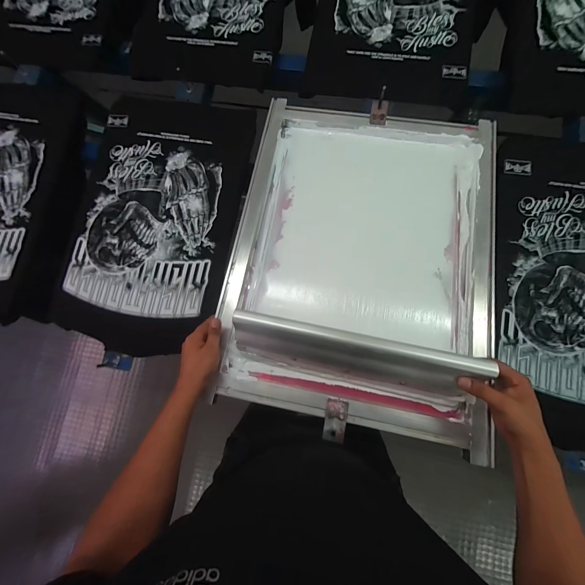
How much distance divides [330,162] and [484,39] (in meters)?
0.78

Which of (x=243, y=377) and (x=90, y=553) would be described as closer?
(x=90, y=553)

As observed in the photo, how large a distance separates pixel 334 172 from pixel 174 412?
607 millimetres

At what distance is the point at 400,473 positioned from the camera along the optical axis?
1.802 feet

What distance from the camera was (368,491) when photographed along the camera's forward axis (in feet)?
1.62

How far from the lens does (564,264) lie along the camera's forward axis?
57.8 cm

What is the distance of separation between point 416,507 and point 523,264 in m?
0.55

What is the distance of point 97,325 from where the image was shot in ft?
2.15

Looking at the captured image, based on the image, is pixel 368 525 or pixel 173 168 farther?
pixel 173 168

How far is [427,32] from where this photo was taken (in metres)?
0.68

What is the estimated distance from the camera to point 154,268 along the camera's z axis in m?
0.65

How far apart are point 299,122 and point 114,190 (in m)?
0.50

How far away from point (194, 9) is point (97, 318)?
88.1cm

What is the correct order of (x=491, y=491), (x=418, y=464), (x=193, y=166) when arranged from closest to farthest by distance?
1. (x=491, y=491)
2. (x=418, y=464)
3. (x=193, y=166)

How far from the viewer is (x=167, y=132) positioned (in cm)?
69.8

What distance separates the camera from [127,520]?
351 mm

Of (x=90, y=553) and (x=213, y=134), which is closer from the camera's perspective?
(x=90, y=553)

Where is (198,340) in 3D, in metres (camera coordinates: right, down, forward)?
(-0.170, 0.086, 0.485)

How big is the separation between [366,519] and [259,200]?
2.130ft

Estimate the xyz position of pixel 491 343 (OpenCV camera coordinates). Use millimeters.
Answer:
(371, 96, 499)

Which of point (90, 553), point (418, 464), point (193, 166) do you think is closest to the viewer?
point (90, 553)

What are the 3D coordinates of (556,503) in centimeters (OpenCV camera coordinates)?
(32.9, 26.3, 33.4)

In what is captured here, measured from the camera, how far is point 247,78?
738 mm
